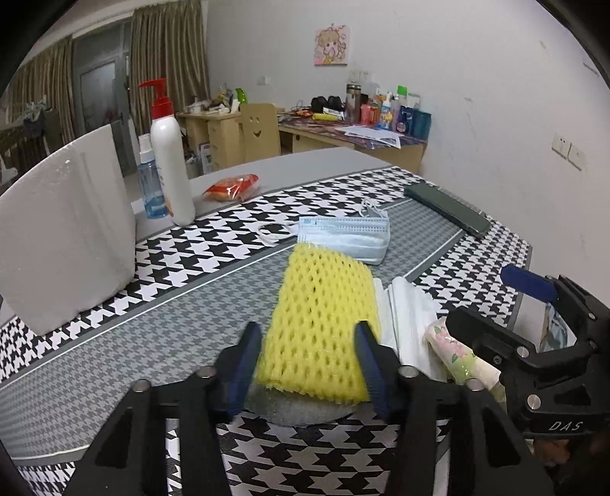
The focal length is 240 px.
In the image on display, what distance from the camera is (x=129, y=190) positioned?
2.147m

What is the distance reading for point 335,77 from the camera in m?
1.111

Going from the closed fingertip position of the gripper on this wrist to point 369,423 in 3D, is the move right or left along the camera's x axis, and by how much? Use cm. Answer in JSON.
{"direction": "right", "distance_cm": 4.1}

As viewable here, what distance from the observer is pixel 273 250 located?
0.808 ft

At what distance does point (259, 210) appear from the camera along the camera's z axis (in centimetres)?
30.7

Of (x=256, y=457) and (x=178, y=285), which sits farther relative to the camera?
(x=178, y=285)

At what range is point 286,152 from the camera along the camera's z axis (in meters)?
1.026

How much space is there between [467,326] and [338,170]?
15.99 inches

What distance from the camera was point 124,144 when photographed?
2.294 meters

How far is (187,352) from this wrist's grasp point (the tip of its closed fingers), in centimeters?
10.0

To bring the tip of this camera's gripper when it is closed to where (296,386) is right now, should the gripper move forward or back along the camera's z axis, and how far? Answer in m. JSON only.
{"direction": "back", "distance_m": 0.031}

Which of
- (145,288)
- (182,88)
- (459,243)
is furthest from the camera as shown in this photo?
(182,88)

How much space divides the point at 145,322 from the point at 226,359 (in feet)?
0.467

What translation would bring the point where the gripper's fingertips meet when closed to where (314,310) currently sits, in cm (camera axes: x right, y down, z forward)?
(0.5, -0.9, 0.1)

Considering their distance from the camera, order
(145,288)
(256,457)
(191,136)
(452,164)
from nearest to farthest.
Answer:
(256,457)
(145,288)
(452,164)
(191,136)

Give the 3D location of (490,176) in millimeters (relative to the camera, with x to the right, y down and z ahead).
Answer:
(813, -394, 751)

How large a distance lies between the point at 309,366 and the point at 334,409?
39mm

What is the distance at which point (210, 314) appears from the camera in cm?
18.3

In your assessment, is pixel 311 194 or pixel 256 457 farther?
pixel 311 194

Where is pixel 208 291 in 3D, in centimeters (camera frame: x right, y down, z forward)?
(-9.0, 2.3, 20.1)

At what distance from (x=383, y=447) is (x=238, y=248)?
0.746 ft

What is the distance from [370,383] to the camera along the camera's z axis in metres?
0.085

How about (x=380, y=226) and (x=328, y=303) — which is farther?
(x=380, y=226)

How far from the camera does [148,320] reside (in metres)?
0.171

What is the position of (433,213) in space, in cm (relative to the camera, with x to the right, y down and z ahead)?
(20.3, -8.4, 33.2)

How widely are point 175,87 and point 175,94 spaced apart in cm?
11.1

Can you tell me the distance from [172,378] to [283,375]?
0.100 m
